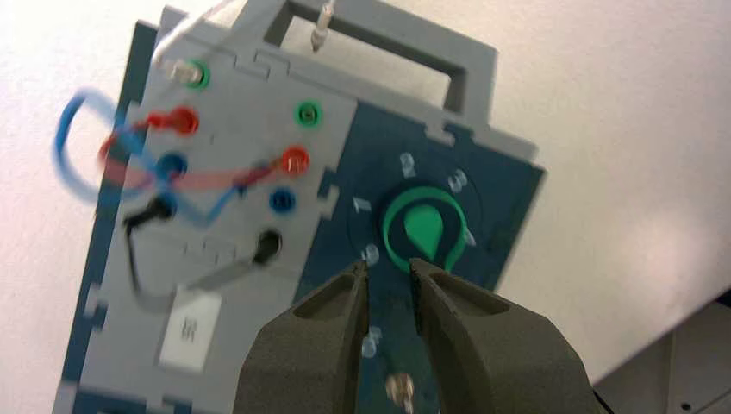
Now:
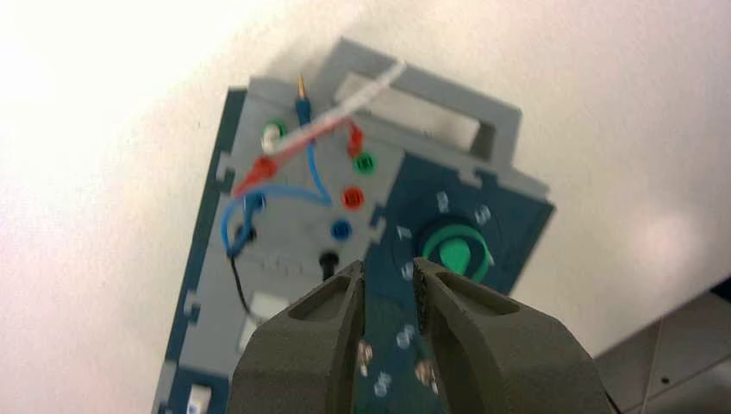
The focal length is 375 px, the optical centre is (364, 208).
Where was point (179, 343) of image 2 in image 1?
[81, 356]
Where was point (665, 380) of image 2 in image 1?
[685, 406]
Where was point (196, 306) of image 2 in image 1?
[101, 306]
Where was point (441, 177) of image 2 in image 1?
[405, 133]
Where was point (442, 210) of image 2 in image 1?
[407, 174]
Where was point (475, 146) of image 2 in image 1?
[446, 104]
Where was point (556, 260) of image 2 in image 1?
[551, 258]
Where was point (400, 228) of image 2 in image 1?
[357, 200]
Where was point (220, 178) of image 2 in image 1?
[128, 135]
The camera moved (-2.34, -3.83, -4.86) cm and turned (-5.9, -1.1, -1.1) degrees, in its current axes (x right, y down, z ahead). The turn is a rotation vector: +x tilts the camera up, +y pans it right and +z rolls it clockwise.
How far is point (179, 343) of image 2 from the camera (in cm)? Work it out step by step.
Same point in image 1: (81, 356)
Lens distortion: small
With the camera's turn undone = (81, 356) rotated by (5.9, 1.1, 1.1) degrees = (99, 306)
Disparity in x = 99 - 179 = -80 px
Pixels from centre = 99 - 364 = -265 px
Depth = (focal length * move right - pixels from centre * move ahead) / disparity = (375 * (-2.34) - (-265) * (-4.86)) / (-80) = (-877.5 - 1287.9) / (-80) = -2165.4 / (-80) = 27.1 cm
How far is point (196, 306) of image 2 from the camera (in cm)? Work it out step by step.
Same point in image 1: (101, 306)
Lens distortion: small
With the camera's turn undone = (101, 306) rotated by (5.9, 1.1, 1.1) degrees = (115, 260)
Disparity in x = 115 - 196 = -81 px
Pixels from centre = 115 - 364 = -249 px
Depth = (focal length * move right - pixels from centre * move ahead) / disparity = (375 * (-2.34) - (-249) * (-4.86)) / (-81) = (-877.5 - 1210.14) / (-81) = -2087.64 / (-81) = 25.8 cm
